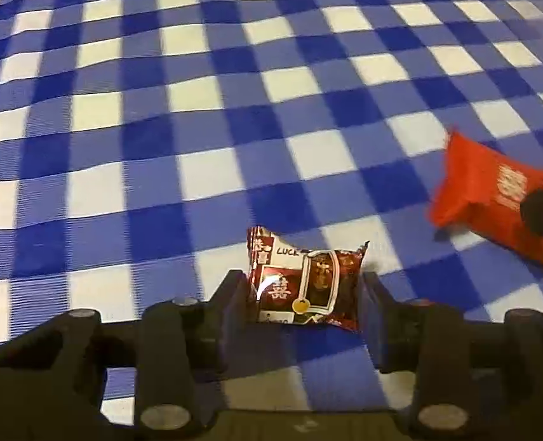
I want the one farther from the camera, the spot at <488, 262> or the spot at <504, 24>.

the spot at <504, 24>

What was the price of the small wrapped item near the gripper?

The price of the item cannot be determined from the photograph.

How far off is the spot at <11, 268> from the spot at <90, 48>?

0.154 metres

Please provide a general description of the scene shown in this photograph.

The photograph shows a surface covered with a blue and white checked cloth, viewed from a camera above a dark gripper. A small, shiny wrapped item in dark red with printed decoration lies near the gripper's fingers. A brighter red packet is partly visible at the right edge.

Of the red snack packet at <492, 197> and the spot at <380, 127>, which lies nearer to the camera?

the red snack packet at <492, 197>

From the red snack packet at <492, 197>, how far is the spot at <504, 24>?

0.197 metres

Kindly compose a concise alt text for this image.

A dark robotic gripper is positioned by a small decorated red packet on a checked tablecloth, with another red packet to the right.

